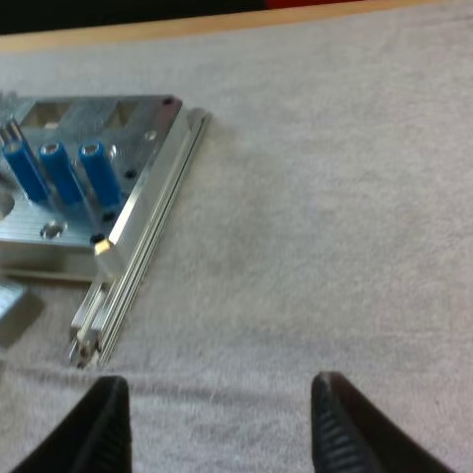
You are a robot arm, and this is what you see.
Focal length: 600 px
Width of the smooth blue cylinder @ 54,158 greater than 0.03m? nope
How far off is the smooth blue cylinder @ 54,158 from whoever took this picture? 0.416m
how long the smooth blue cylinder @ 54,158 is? 0.047m
